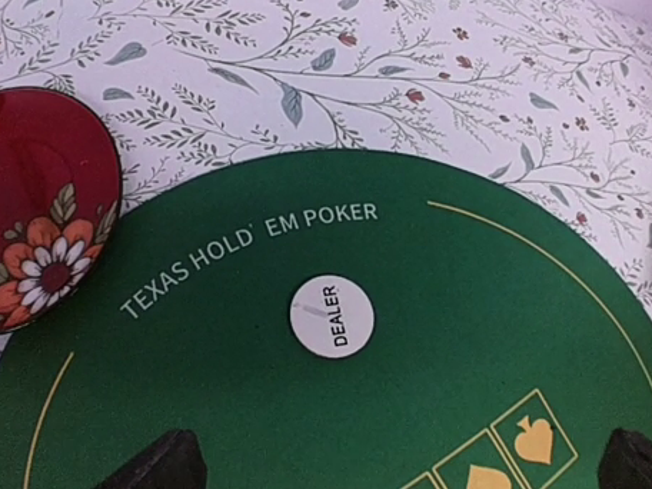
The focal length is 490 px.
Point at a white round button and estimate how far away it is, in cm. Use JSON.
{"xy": [333, 319], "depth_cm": 26.2}
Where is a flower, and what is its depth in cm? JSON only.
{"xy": [47, 265], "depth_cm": 21.3}
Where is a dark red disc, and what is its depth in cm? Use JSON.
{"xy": [35, 172], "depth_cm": 23.1}
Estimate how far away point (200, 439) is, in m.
0.21
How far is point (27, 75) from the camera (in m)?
0.26
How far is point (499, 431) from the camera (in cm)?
26.6
